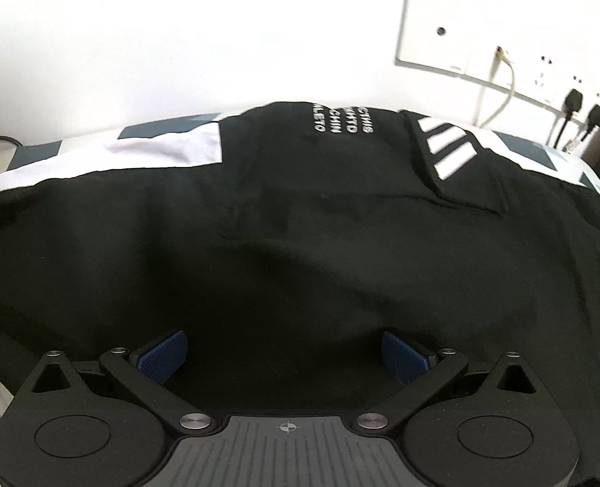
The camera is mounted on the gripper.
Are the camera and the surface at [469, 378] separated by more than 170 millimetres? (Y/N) N
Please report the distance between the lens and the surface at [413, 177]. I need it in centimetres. About 20.7 centimetres.
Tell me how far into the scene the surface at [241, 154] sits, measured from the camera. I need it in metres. Approximately 0.210 metres.
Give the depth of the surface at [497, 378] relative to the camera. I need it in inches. I'd say 2.5 inches.
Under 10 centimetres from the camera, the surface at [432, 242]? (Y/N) N
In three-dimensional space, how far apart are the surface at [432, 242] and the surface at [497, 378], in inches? 4.9 inches
